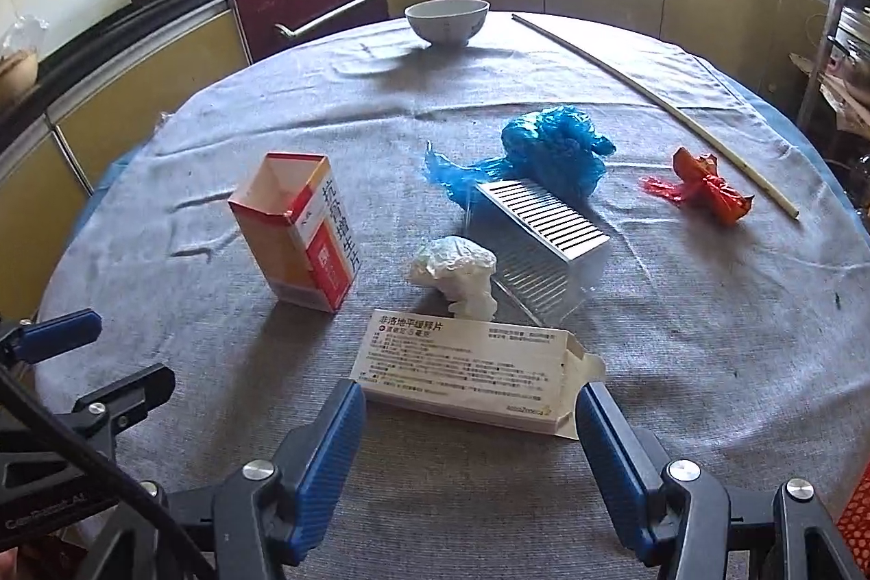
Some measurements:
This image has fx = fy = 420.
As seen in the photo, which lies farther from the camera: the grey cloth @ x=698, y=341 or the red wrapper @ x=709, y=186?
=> The red wrapper is farther.
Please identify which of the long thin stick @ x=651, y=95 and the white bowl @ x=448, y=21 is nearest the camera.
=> The closer one is the long thin stick.
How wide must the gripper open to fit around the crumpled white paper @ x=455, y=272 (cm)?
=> Maybe 4.3 cm.
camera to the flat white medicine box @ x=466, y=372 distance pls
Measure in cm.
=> 19.2 cm or so.
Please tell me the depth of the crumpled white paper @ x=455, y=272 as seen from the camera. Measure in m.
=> Roughly 0.205 m.
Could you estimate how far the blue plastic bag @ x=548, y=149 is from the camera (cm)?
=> Roughly 25.0 cm.
